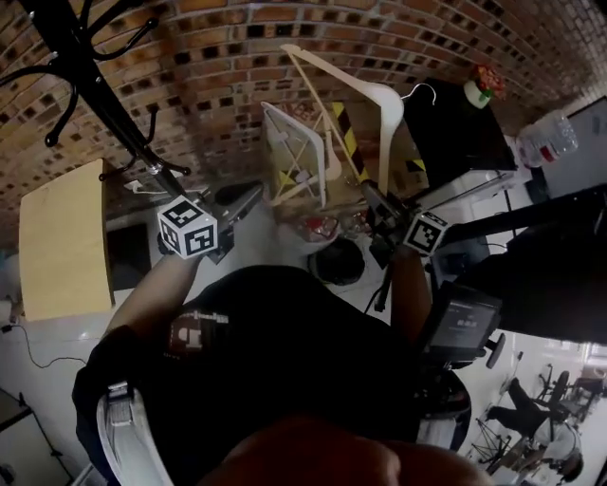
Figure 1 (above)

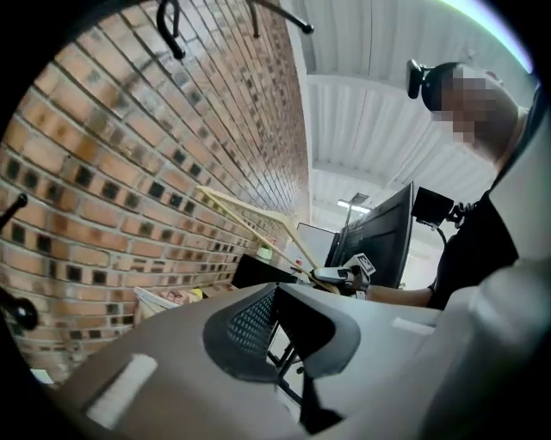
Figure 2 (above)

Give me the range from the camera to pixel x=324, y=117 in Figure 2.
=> 1.42 m.
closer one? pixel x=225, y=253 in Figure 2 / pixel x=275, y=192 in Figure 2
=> Pixel x=225, y=253 in Figure 2.
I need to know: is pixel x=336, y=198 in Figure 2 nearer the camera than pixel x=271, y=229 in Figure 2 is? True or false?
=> False.
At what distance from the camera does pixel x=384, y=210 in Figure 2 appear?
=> 0.62 m.
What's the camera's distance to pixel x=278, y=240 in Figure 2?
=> 1.62 m.
